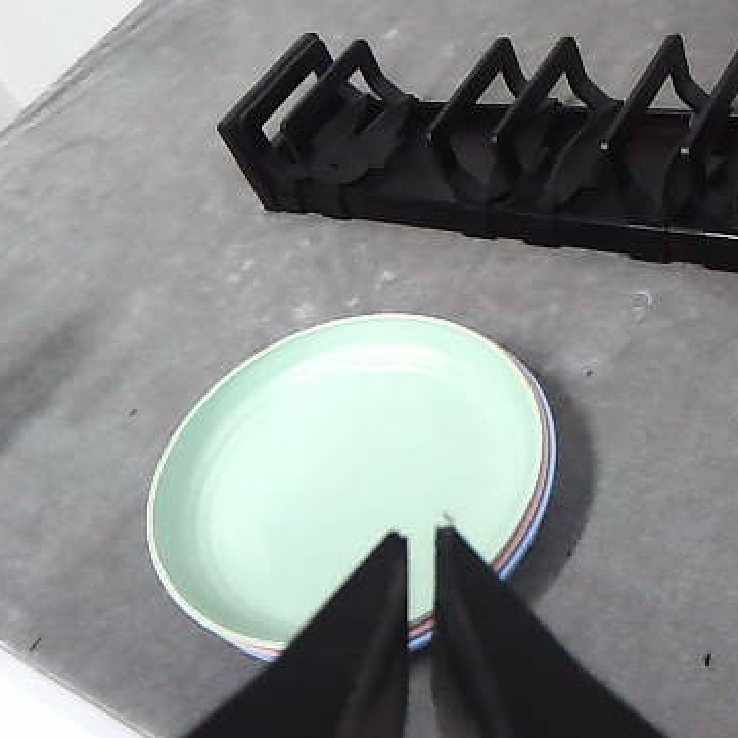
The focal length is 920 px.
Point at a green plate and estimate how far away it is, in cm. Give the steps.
Pixel: (342, 465)
Edge pixels: (147, 499), (555, 470)
Apparent span = √((555 - 147)² + (499 - 470)²) = 409 px
Actual span ≈ 21.0 cm
Distance = focal length · actual span / apparent span = 920 · 21.0 / 409 = 47.2 cm
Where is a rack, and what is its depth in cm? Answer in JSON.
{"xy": [555, 152], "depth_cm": 59.0}
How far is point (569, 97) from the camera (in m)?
0.625
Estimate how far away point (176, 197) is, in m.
0.773
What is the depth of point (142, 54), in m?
1.008
